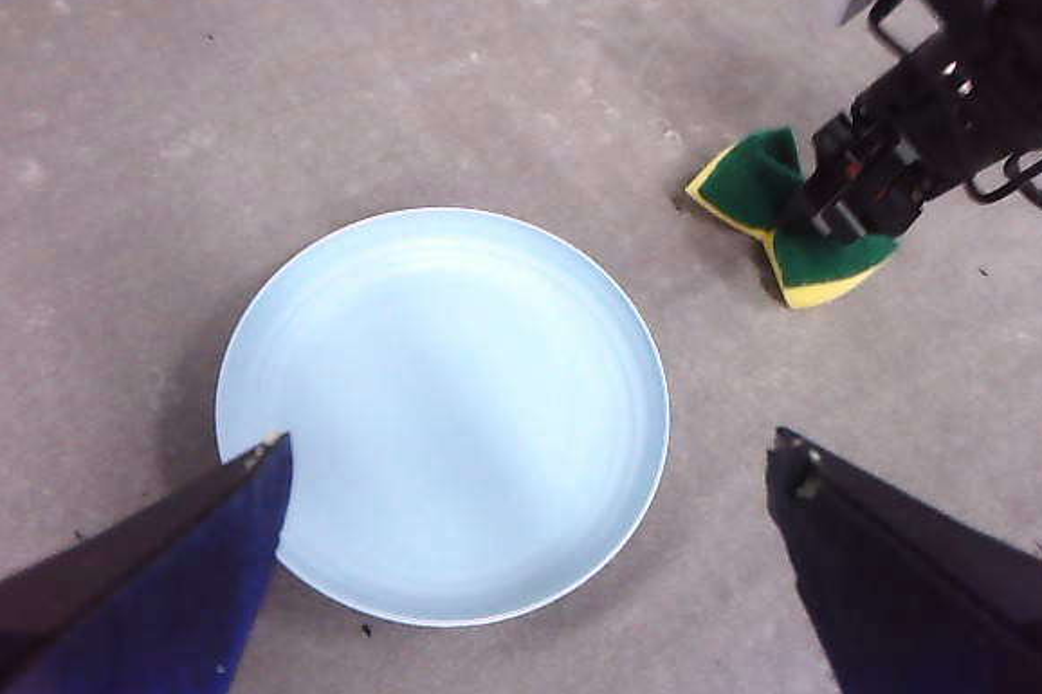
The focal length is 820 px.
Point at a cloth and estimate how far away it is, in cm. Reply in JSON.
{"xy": [758, 184], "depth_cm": 45.7}
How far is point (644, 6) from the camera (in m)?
0.579
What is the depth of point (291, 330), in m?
0.392
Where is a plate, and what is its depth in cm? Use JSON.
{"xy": [444, 410], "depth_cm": 38.9}
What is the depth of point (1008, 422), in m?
0.437
